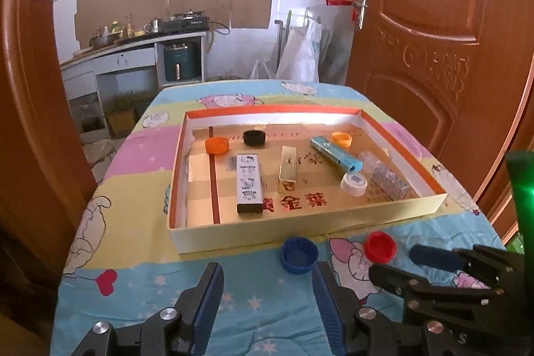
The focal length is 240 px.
[request] To reach the red cap at pixel (380, 246), which way would the blue cap at pixel (299, 254) need to slide across the image, right or left?
[reply] right
[request] Does the blue cap at pixel (299, 254) measure wider than 1.5 centimeters? Write 1 for yes and 0 for no.
[reply] 1
